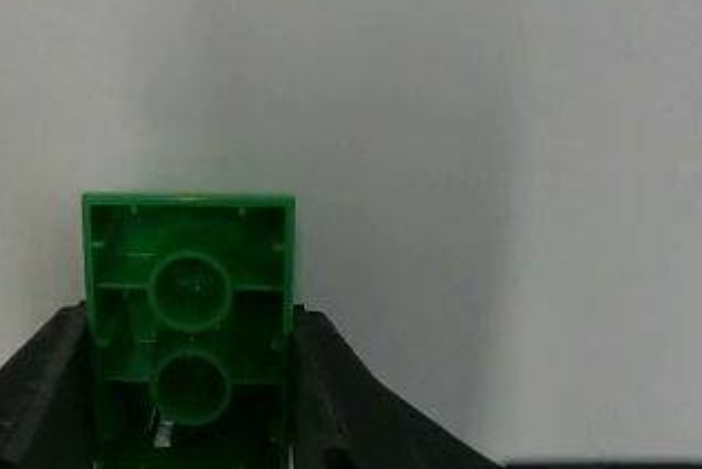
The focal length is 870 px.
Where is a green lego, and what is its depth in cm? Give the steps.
Location: (187, 270)
Edges: (92, 336), (289, 336)
Size in pixels = 289 − 92 = 197 px
Actual size ≈ 3.1 cm
Distance from the camera = focal length × actual size / size in pixels = 870 × 3.1 / 197 = 13.7 cm
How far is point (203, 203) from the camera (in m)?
0.132
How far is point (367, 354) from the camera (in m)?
0.158
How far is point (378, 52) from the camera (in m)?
0.142
